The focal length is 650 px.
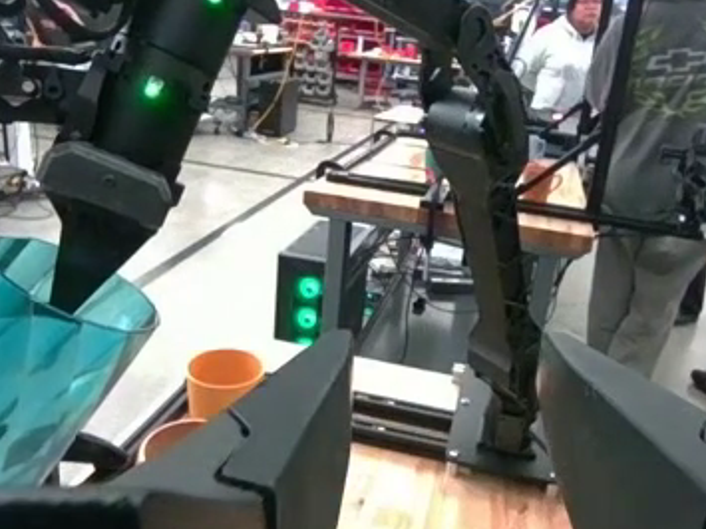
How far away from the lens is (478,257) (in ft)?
1.772

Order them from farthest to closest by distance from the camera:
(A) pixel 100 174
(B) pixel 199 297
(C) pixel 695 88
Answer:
(B) pixel 199 297 → (C) pixel 695 88 → (A) pixel 100 174

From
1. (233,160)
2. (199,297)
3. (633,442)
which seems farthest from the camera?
(233,160)

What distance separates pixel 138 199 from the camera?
350mm

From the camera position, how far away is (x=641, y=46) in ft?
5.488

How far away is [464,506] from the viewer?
0.648 meters

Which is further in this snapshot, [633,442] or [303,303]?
[303,303]

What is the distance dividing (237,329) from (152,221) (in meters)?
2.512

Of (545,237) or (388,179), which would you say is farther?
(388,179)

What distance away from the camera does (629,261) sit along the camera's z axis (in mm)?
1871

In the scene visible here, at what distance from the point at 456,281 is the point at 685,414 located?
2.778 meters

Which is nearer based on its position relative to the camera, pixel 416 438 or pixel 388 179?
pixel 416 438

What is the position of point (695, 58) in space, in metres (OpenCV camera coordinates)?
(0.901, -0.542, 1.616)

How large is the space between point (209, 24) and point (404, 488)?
502 millimetres

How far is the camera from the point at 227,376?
694 mm

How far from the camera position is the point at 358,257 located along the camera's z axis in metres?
2.318

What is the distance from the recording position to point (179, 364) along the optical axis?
2.540m

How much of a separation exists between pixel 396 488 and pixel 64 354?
1.450 ft

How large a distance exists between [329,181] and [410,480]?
1.382 metres

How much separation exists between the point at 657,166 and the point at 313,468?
1.836 meters

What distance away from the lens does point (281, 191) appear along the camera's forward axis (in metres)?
4.809

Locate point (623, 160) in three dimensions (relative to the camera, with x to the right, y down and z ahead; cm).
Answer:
(76.1, -29.4, 175.3)

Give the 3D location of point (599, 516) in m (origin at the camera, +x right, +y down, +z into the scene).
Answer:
(0.031, 0.032, 0.079)
